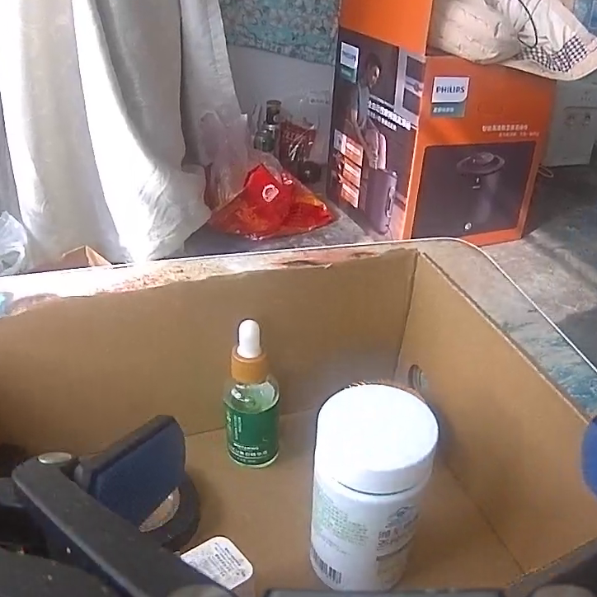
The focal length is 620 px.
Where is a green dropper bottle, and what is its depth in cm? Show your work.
Position in the image: (252, 409)
Edges: (226, 392), (280, 394)
Size in pixels = sqrt((280 - 226)**2 + (394 - 392)**2) = 54 px
Physical size ~ 3.1 cm
Distance from the camera = focal length * physical size / size in pixels = 620 * 3.1 / 54 = 35.6 cm
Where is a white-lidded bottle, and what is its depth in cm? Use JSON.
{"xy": [374, 483], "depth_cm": 24.5}
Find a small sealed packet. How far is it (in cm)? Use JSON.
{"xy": [218, 561], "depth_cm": 25.3}
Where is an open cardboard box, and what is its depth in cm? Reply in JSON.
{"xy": [65, 351], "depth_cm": 31.2}
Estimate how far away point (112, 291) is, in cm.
31.2
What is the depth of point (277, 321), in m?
0.368
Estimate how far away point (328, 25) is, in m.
1.955
